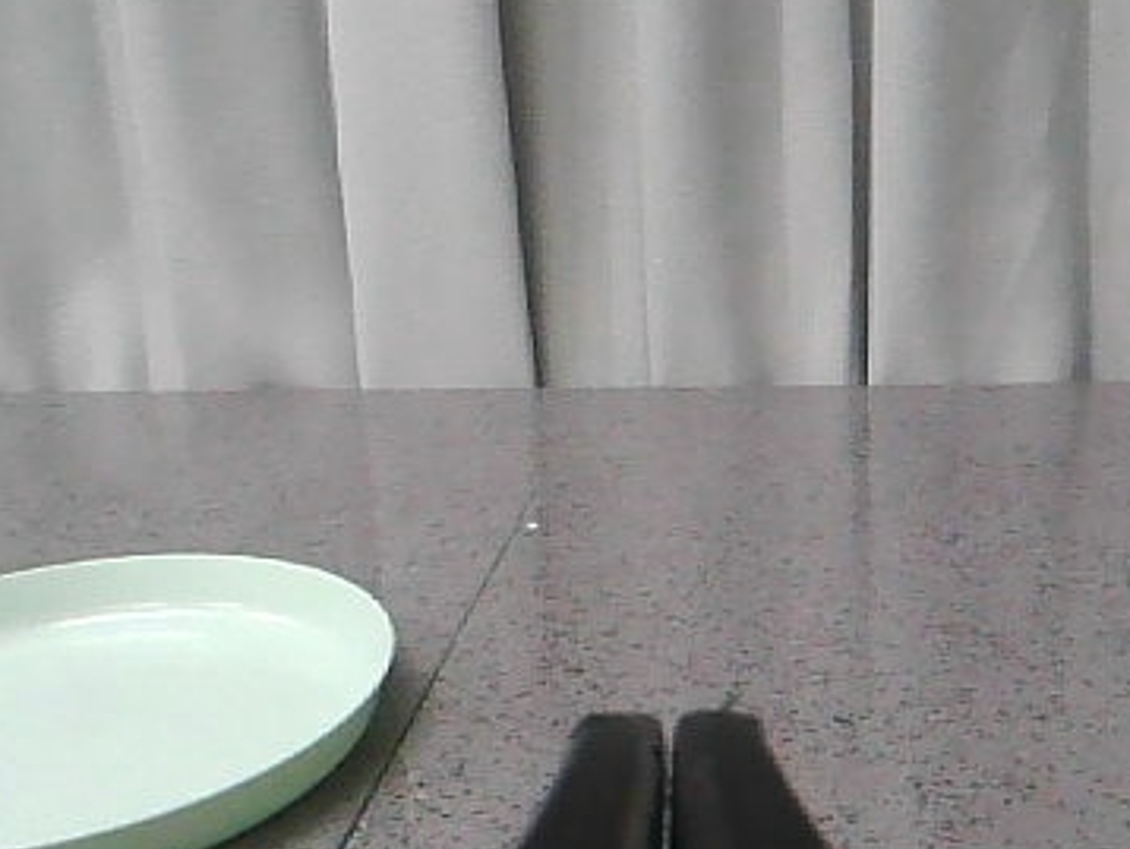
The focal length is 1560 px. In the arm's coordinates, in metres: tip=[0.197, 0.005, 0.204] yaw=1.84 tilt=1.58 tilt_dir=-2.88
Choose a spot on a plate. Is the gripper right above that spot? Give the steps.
Plate: pixel (36, 724)
Where the gripper would land: below the image
Offset right in the image: about -0.185 m
Offset up in the image: about 0.296 m
Image right, in the arm's axes = (cos(yaw), sin(yaw)) = (cos(1.84), sin(1.84)) = (-0.266, 0.964)
Image up, in the arm's axes = (-sin(yaw), cos(yaw)) = (-0.964, -0.266)
Move = offset right * image right + offset up * image up = -0.185 * (-0.266, 0.964) + 0.296 * (-0.964, -0.266) = (-0.236, -0.257) m
New position = tip + move = (0.197, 0.005) + (-0.236, -0.257) = (-0.039, -0.252) m
Length of the move = sqrt((-0.236)^2 + (-0.257)^2) = 0.349 m
Lined up (within 0.02 m)? 0.349 >= 0.02, so no
